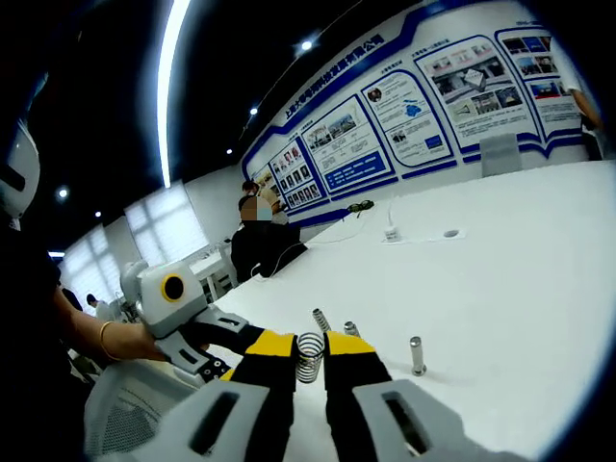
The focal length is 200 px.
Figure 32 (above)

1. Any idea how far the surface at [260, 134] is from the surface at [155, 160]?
Straight-line distance, the surface at [260, 134] to the surface at [155, 160]: 2.22 metres.
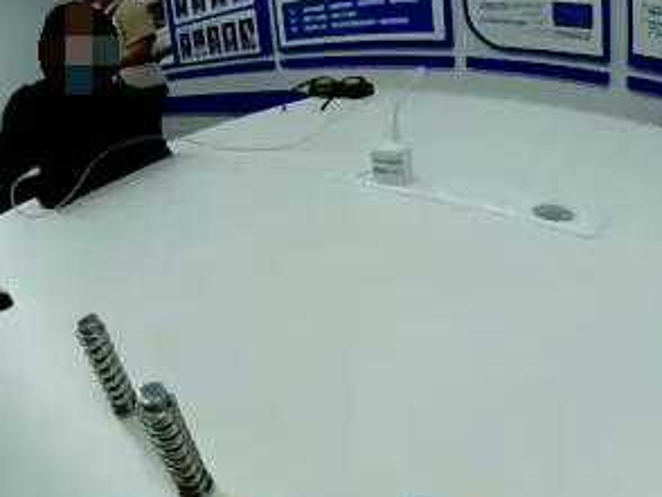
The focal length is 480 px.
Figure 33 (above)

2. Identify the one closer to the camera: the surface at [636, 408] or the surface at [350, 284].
Out of the surface at [636, 408] and the surface at [350, 284], closest to the camera is the surface at [636, 408].
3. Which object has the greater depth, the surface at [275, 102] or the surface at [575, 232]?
From the camera's viewpoint, the farther of the surface at [275, 102] and the surface at [575, 232] is the surface at [275, 102].
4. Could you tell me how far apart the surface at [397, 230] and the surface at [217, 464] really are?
The Euclidean distance from the surface at [397, 230] to the surface at [217, 464] measures 0.25 metres.
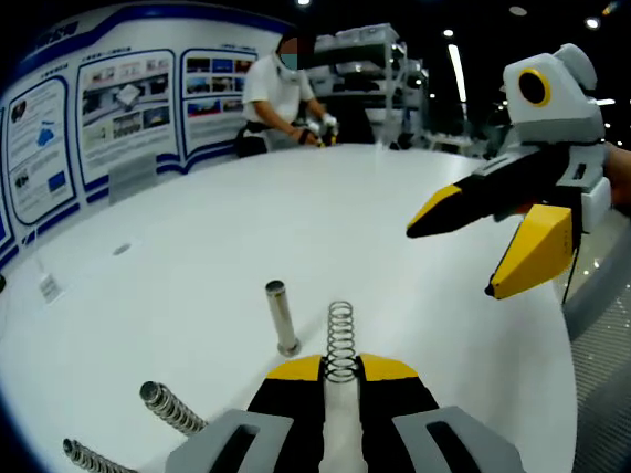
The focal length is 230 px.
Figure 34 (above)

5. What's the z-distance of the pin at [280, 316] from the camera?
The estimated depth of the pin at [280, 316] from the camera is 0.13 metres.
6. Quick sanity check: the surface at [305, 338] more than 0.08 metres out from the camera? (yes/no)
yes
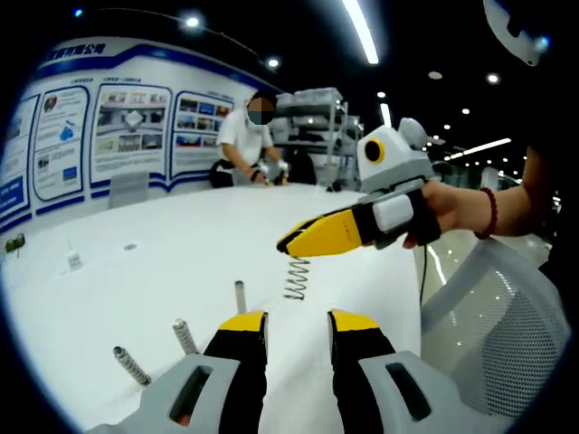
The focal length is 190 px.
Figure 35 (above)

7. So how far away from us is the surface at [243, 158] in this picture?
The depth of the surface at [243, 158] is 1.45 metres.
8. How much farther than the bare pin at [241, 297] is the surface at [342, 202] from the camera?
With the bare pin at [241, 297] set to zero depth, the surface at [342, 202] sits at 0.85 metres.
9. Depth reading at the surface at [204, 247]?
The distance from the camera to the surface at [204, 247] is 0.41 metres.
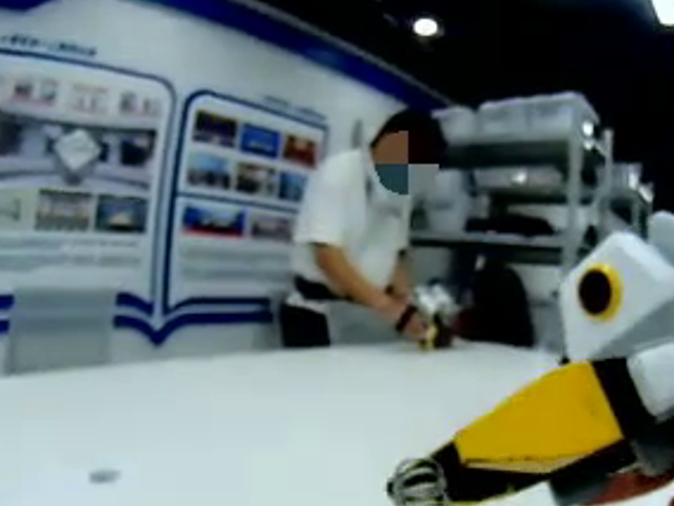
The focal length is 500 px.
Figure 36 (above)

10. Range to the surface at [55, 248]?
The scene depth at the surface at [55, 248] is 1.96 metres.
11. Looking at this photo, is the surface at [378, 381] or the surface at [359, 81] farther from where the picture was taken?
Of the surface at [378, 381] and the surface at [359, 81], the more distant from the viewpoint is the surface at [359, 81].
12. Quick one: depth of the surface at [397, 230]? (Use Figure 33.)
Looking through the camera, the surface at [397, 230] is about 0.39 metres away.
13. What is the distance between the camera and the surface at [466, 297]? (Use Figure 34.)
The distance between the lens and the surface at [466, 297] is 0.18 metres.
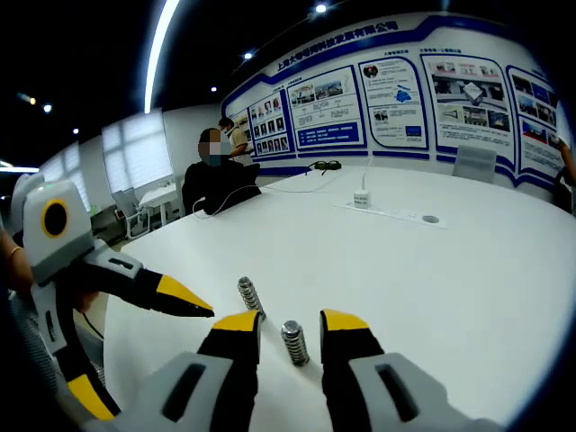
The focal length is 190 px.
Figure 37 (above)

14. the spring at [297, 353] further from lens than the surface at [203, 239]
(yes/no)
no
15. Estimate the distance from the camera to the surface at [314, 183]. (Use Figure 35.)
In camera coordinates, the surface at [314, 183] has a depth of 2.34 metres.
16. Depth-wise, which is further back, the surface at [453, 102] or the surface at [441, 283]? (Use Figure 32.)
Between the surface at [453, 102] and the surface at [441, 283], the object deeper in the scene is the surface at [453, 102].
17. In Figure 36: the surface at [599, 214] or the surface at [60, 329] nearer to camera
Between the surface at [599, 214] and the surface at [60, 329], the one closer to the camera is the surface at [60, 329].
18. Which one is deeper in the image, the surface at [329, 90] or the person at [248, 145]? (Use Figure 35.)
Seen from the camera, of the person at [248, 145] and the surface at [329, 90] the further one is the surface at [329, 90].
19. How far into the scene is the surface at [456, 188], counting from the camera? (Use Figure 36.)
Seen from the camera, the surface at [456, 188] lies at a depth of 3.06 metres.
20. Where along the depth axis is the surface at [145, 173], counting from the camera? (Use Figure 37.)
The image puts the surface at [145, 173] at a depth of 3.26 metres.
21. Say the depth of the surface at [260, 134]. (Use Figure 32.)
Measured from the camera, the surface at [260, 134] is 3.58 metres away.
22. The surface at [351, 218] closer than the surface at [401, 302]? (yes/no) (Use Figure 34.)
no
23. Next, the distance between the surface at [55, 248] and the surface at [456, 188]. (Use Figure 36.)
The vector from the surface at [55, 248] to the surface at [456, 188] has a length of 2.27 metres.
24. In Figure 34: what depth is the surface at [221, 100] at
Measured from the camera, the surface at [221, 100] is 1.99 metres away.
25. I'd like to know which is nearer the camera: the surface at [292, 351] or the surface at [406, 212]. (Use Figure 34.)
From the camera's viewpoint, the closer of the surface at [292, 351] and the surface at [406, 212] is the surface at [292, 351].
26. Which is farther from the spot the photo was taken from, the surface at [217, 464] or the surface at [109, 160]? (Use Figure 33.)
Of the surface at [217, 464] and the surface at [109, 160], the camera is farther from the surface at [109, 160].
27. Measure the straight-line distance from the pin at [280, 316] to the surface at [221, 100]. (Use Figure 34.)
The straight-line distance between the pin at [280, 316] and the surface at [221, 100] is 2.55 metres.
